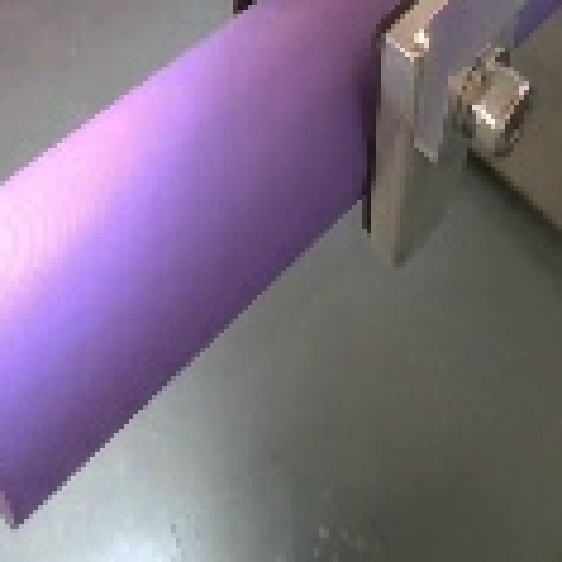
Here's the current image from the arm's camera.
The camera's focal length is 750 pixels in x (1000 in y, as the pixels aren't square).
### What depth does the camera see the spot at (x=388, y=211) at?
128 mm

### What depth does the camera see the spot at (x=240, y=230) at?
111 mm

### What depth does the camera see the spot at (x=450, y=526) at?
208 mm

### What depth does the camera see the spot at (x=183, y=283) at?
106 mm

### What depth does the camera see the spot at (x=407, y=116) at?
111 mm

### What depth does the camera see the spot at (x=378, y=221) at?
132 mm

